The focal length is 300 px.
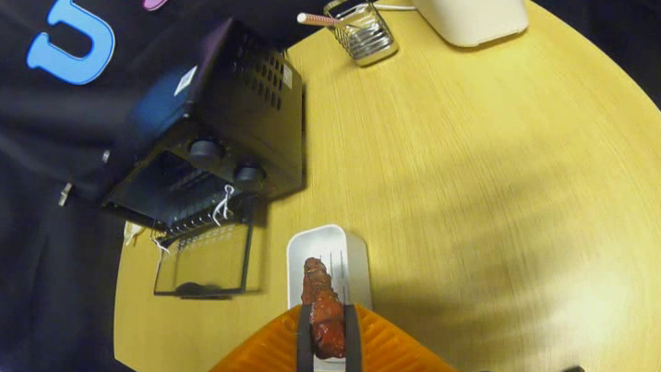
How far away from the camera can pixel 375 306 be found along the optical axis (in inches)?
10.35

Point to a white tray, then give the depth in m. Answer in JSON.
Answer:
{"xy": [355, 247], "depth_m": 0.275}

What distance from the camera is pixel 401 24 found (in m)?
0.440

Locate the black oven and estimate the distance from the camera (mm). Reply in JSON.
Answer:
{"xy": [220, 130], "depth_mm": 273}

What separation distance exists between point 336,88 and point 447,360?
0.438 m

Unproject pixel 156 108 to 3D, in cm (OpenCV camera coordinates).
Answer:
(-21.6, -11.1, 32.0)

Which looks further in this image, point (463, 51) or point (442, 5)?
point (463, 51)

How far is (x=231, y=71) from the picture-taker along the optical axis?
12.30 inches

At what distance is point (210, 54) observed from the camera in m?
0.301

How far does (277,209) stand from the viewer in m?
0.407

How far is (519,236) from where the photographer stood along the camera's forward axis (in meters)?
0.212

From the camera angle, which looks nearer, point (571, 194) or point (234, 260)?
point (571, 194)

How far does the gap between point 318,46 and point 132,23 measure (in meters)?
0.515

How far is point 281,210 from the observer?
0.401 metres

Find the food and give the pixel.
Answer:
[325,310]

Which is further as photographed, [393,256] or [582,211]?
[393,256]

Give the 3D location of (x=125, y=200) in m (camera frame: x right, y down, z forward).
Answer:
(-0.346, 0.028, 0.426)

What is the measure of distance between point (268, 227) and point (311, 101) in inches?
9.69

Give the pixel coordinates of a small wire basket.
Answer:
[365,30]

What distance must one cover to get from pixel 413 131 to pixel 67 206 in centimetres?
130.0

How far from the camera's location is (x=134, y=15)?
0.528 metres
